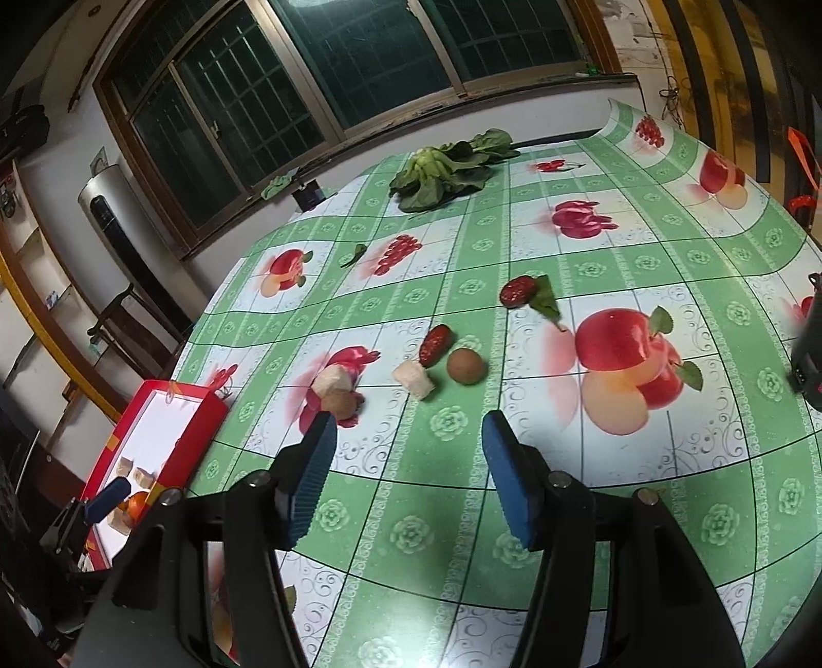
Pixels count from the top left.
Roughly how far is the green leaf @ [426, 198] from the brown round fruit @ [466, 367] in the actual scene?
13.3 in
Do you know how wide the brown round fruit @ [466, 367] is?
0.8 in
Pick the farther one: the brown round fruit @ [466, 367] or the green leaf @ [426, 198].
the green leaf
